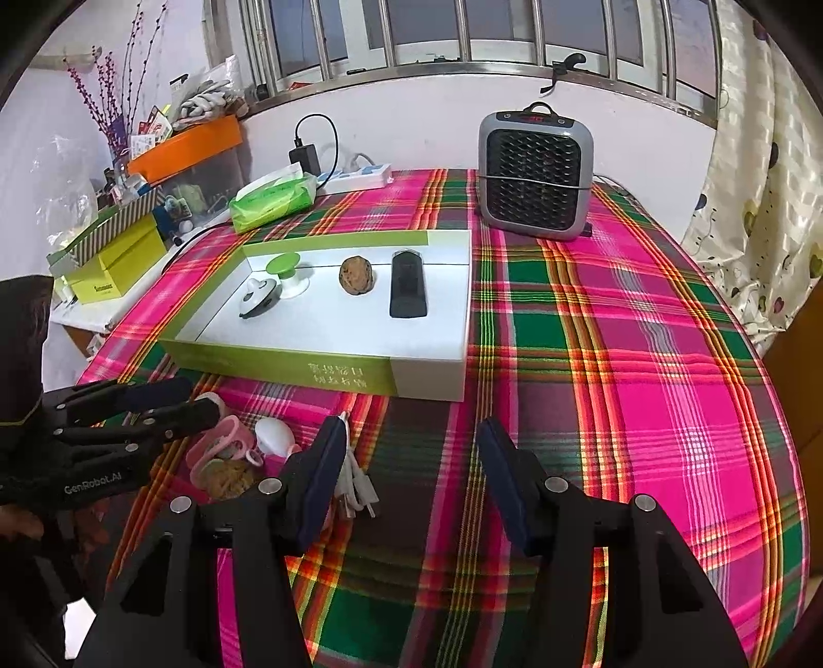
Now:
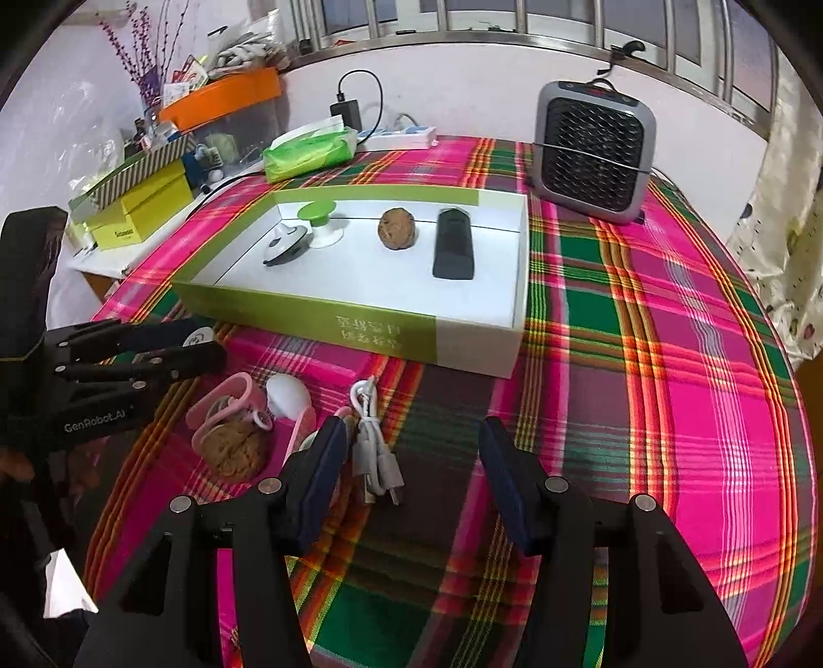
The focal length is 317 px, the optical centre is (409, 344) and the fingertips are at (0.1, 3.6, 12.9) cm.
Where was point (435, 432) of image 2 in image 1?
[402, 454]
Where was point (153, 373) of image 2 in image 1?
[148, 434]
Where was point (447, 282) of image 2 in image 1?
[403, 321]
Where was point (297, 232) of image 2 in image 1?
[267, 286]
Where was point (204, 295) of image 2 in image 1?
[189, 351]
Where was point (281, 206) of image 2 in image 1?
[250, 260]
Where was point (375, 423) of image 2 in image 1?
[350, 451]
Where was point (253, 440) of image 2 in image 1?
[248, 476]
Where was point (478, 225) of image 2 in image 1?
[431, 262]
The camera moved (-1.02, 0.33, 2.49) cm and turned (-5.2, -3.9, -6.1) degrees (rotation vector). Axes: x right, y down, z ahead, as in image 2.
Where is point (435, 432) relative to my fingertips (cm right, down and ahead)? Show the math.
In image 1: (402, 454)
Lens distortion: too large to triangulate
Estimated depth: about 13.9 cm
Right of the camera: about 1.2 cm
Down from the camera: about 4.0 cm
Offset = (right, down, depth) - fingertips = (1.2, 4.0, 13.9) - (0.1, 3.6, 12.9) = (1.1, 0.4, 1.0) cm
Would closing now pinch that exact spot? maybe
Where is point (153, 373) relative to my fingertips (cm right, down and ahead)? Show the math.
In image 1: (148, 434)
Lens distortion: too large to triangulate
Estimated depth: about 11.8 cm
Right of the camera: about -12.6 cm
Down from the camera: about 1.4 cm
Offset = (right, down, depth) - fingertips = (-12.6, 1.4, 11.8) - (0.1, 3.6, 12.9) = (-12.7, -2.2, -1.1) cm
Would closing now pinch that exact spot? no
